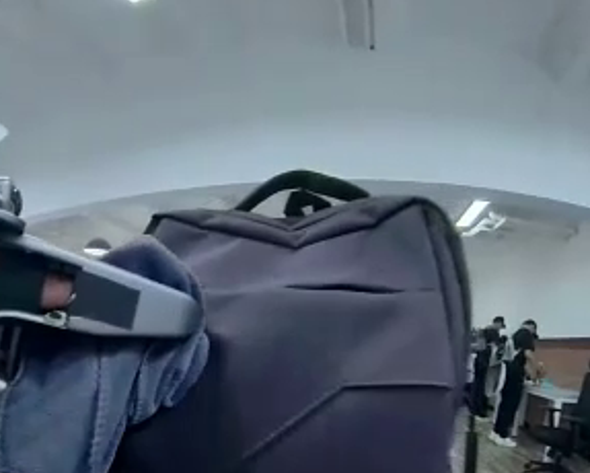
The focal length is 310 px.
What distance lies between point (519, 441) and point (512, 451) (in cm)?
55.0

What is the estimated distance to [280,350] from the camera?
0.518 ft

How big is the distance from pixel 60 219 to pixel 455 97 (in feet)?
13.371

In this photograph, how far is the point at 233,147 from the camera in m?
2.671

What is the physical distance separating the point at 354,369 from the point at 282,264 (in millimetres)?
126

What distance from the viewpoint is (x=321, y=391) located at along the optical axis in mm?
145

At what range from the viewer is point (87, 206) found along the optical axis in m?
2.901

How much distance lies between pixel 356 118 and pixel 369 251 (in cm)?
250.8

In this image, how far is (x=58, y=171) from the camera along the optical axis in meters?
3.074

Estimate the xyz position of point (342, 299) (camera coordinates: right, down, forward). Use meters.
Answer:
(0.028, 0.035, 0.178)

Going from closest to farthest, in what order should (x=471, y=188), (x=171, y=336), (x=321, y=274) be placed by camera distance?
(x=171, y=336), (x=321, y=274), (x=471, y=188)

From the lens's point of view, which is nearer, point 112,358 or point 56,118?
point 112,358

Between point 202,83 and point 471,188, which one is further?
point 202,83

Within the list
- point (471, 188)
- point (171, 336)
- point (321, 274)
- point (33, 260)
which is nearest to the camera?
point (33, 260)

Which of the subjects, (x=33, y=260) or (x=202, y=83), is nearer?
(x=33, y=260)

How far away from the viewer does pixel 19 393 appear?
93 mm

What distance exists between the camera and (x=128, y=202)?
2.880 meters

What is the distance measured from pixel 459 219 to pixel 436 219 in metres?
4.597

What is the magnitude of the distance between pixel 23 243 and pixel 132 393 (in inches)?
3.50

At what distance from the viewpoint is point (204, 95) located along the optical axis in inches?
112.14

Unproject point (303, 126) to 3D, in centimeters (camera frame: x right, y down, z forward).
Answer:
(7.7, -87.5, 259.3)

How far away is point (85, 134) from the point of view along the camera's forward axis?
3042 millimetres

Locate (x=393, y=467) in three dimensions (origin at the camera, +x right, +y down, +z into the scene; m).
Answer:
(0.054, 0.107, 0.123)
